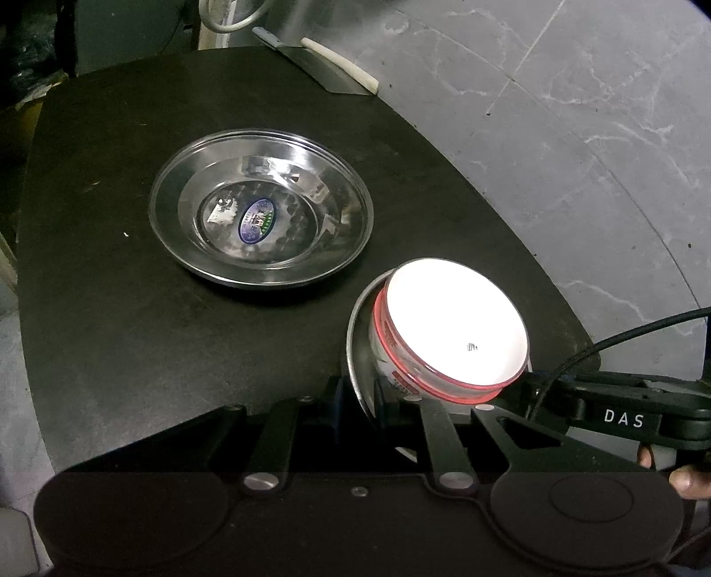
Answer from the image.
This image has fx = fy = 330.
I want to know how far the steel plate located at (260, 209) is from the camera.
0.241 meters
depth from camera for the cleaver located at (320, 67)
0.436 meters
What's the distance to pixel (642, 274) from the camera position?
0.259 meters
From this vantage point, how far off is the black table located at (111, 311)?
0.172 meters
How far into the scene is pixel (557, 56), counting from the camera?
0.230 meters
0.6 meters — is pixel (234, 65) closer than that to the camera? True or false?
True
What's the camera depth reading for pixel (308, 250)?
0.232 meters
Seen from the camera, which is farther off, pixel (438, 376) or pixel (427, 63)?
Pixel (427, 63)
